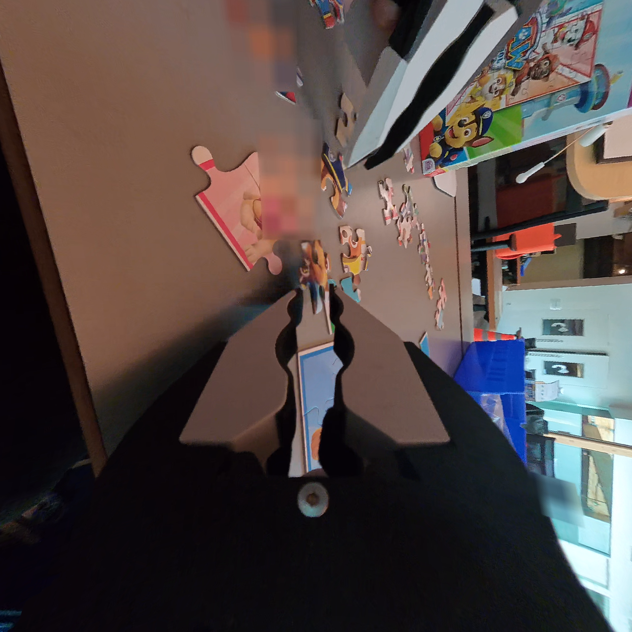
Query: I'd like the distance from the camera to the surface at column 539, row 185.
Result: approximately 115.0 centimetres
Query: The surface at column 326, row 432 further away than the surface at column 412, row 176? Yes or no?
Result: no
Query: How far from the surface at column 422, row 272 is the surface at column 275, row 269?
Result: approximately 26.3 centimetres
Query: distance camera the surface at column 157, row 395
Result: approximately 9.6 centimetres
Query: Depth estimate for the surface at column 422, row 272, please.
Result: approximately 34.7 centimetres
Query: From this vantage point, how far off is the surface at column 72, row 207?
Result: approximately 7.8 centimetres
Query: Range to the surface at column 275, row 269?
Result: approximately 14.1 centimetres
